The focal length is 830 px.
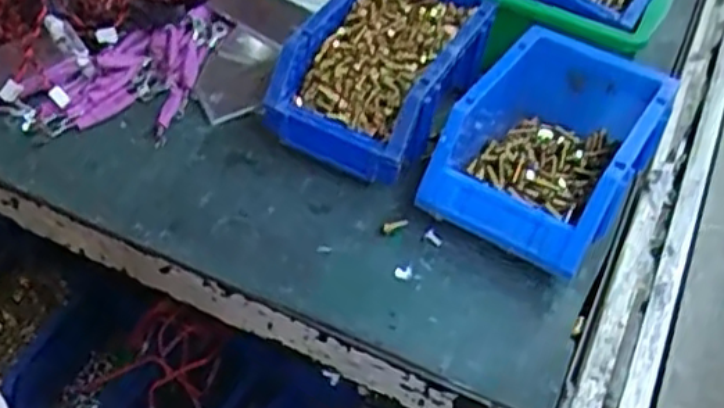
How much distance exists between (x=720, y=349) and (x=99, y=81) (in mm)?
454

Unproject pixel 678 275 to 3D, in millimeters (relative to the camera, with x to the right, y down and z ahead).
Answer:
(215, 48, 568)

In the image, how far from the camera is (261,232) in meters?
0.525

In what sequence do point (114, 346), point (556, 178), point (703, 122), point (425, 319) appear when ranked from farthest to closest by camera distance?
point (114, 346), point (703, 122), point (556, 178), point (425, 319)

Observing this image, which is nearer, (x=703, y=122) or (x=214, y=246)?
(x=214, y=246)

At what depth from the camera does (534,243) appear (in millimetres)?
499

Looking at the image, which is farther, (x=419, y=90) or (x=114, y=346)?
(x=114, y=346)

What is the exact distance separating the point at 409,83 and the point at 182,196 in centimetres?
16.6

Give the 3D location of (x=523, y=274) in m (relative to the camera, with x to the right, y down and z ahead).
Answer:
(0.099, 0.043, 0.511)

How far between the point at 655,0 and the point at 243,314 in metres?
0.434

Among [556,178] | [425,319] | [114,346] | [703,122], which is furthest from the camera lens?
[114,346]

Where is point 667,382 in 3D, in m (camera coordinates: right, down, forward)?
(0.181, 0.106, 0.498)

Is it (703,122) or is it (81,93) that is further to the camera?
(703,122)

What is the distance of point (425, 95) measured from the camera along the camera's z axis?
519 millimetres

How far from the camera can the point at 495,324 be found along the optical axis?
0.491m

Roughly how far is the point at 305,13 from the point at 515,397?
0.332m

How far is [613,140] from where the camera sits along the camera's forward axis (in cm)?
57.8

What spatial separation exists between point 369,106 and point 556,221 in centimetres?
14.0

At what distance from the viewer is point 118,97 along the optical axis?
58.5 centimetres

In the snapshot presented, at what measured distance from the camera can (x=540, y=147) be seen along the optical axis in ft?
1.904

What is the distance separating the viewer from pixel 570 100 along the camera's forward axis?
596 millimetres

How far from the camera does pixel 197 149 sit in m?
0.568

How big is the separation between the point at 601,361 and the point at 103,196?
323 millimetres
